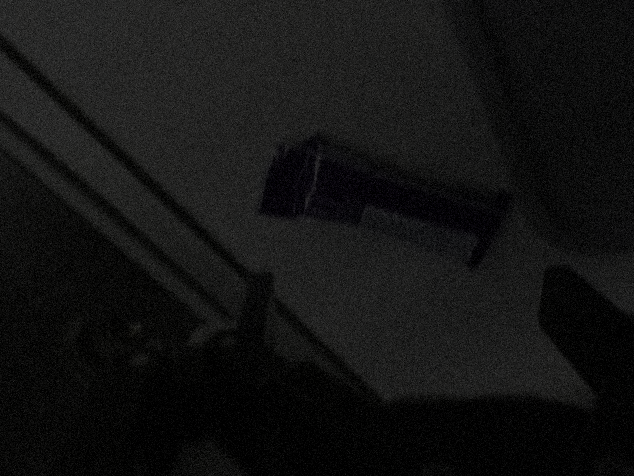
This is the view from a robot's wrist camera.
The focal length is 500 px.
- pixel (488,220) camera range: 28 cm
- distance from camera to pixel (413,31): 25 cm
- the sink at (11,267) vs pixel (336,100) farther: The sink at (11,267)
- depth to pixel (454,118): 27 cm
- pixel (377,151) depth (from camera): 28 cm
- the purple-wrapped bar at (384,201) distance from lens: 27 cm
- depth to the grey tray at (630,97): 26 cm
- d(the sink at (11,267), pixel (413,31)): 40 cm
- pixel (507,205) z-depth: 28 cm
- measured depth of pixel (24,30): 24 cm
